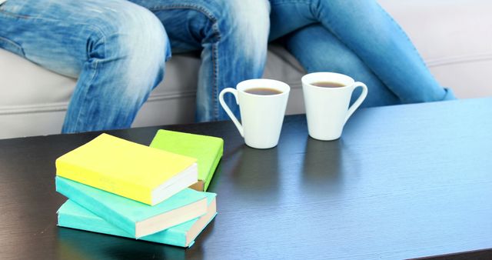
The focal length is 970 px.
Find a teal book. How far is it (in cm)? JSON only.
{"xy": [162, 237], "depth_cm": 123.4}
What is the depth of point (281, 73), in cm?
219.3
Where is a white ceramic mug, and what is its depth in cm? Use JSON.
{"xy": [259, 111], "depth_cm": 150.5}
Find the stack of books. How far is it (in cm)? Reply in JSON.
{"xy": [140, 187], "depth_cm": 123.3}
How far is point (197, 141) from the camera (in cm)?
147.5
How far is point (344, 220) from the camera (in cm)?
130.2
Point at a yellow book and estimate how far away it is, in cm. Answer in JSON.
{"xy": [128, 169], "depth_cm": 128.1}
